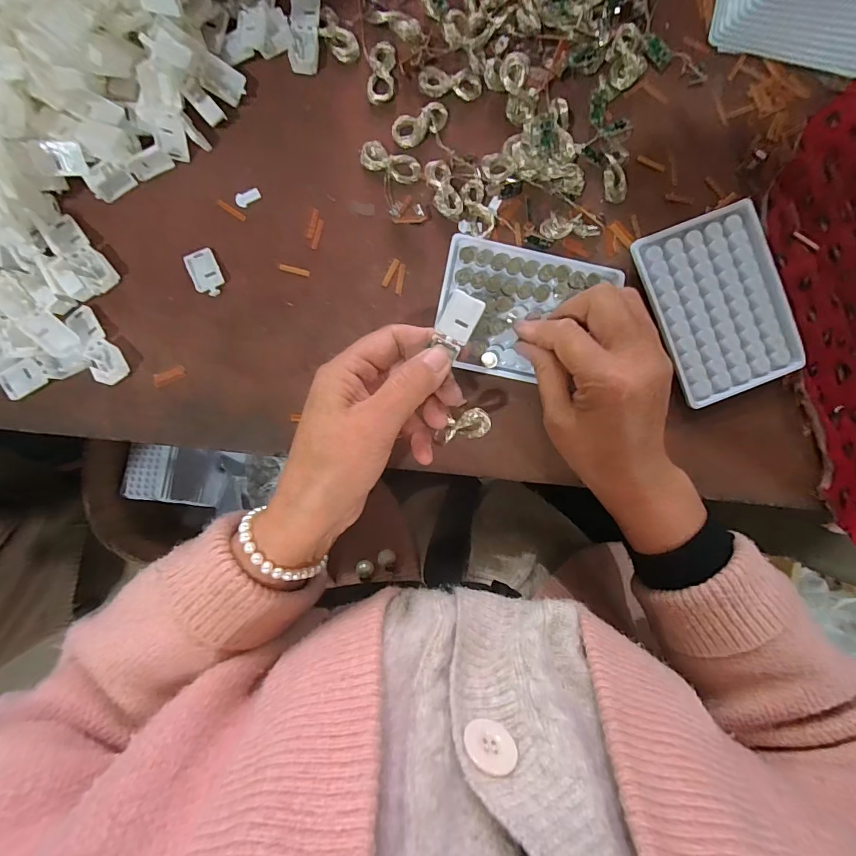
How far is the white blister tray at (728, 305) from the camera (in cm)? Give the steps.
Edge pixels: (688, 220), (752, 388)
Real size: about 13.4 cm
Size in pixels = sqrt((752 - 688)^2 + (388 - 220)^2) = 180 px
Focal length: about 430 px
Distance from the camera = focal length * real size / size in pixels = 430 * 13.4 / 180 = 32.0 cm
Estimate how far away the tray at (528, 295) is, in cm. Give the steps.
Edge pixels: (450, 244), (624, 283)
Real size: about 13.0 cm
Size in pixels = sqrt((624 - 450)^2 + (283 - 244)^2) = 178 px
Distance from the camera = focal length * real size / size in pixels = 430 * 13.0 / 178 = 31.4 cm
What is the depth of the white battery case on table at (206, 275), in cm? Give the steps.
Edge pixels: (195, 251), (216, 296)
Real size: about 3.6 cm
Size in pixels = sqrt((216 - 195)^2 + (296 - 251)^2) = 50 px
Distance from the camera = focal length * real size / size in pixels = 430 * 3.6 / 50 = 31.0 cm
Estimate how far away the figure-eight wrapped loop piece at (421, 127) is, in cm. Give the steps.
Edge pixels: (392, 138), (447, 111)
Real size: about 4.4 cm
Size in pixels = sqrt((447 - 392)^2 + (138 - 111)^2) = 61 px
Distance from the camera = focal length * real size / size in pixels = 430 * 4.4 / 61 = 31.0 cm
